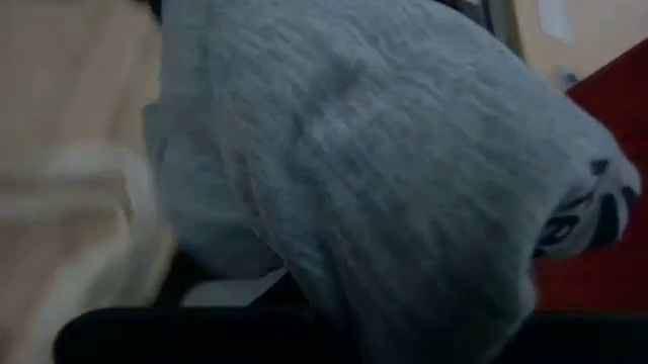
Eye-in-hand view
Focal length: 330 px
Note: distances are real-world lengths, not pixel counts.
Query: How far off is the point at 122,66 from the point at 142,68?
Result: 0.022 m
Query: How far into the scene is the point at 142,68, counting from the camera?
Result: 0.401 m
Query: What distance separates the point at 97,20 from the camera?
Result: 0.405 m
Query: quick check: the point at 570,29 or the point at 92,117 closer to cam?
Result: the point at 92,117
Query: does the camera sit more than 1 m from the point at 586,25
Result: no
